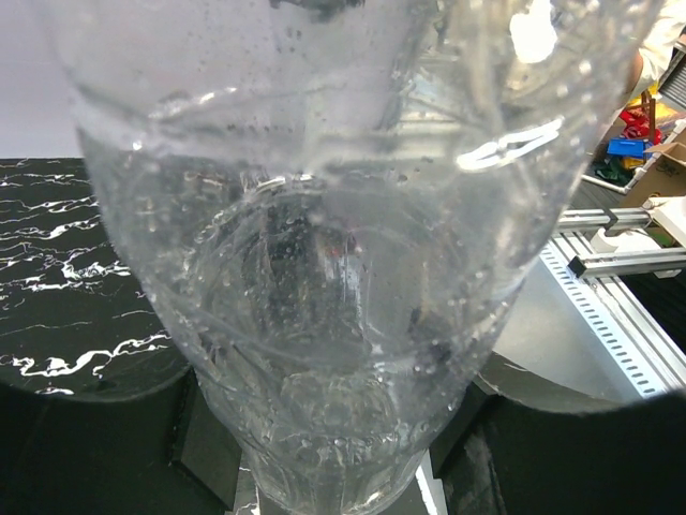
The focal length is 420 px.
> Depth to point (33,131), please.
690 mm
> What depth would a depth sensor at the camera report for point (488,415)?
77 mm
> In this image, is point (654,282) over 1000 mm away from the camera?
No
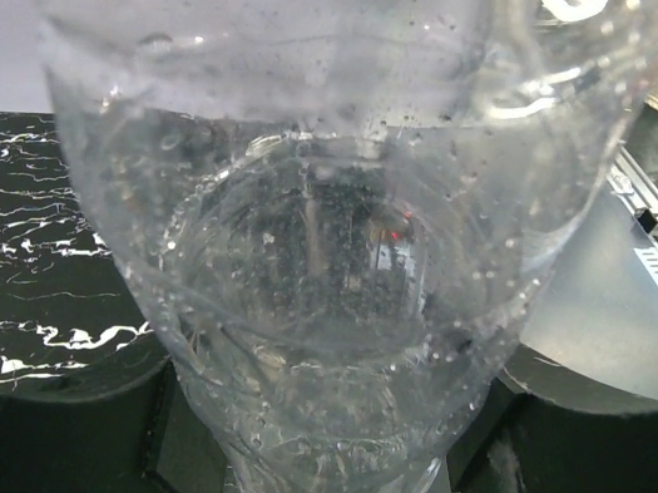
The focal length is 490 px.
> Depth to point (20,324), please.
507 mm
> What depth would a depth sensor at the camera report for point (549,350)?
550 mm
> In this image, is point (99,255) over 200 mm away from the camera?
Yes
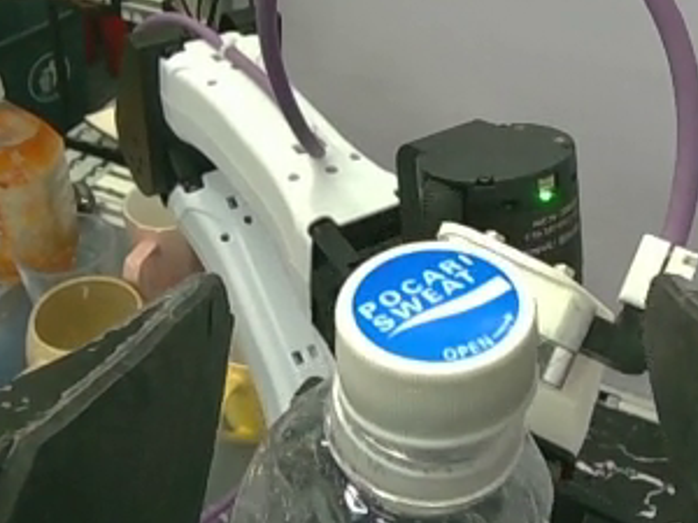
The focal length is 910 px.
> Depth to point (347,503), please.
147 mm
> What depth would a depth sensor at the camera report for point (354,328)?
129 mm
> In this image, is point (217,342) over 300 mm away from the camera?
No
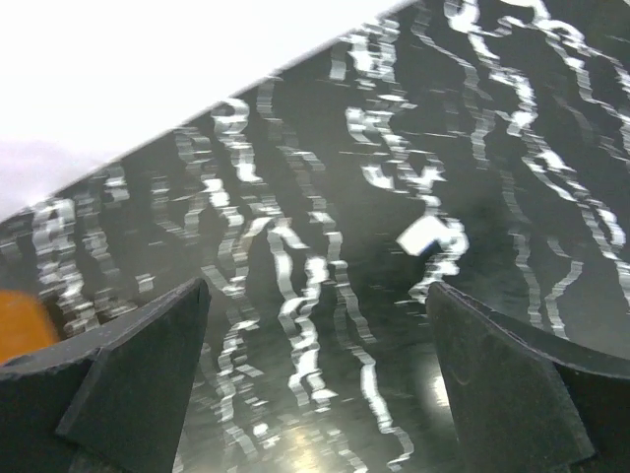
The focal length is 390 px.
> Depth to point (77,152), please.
358 mm
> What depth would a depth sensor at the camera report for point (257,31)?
311 mm
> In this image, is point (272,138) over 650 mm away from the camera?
No
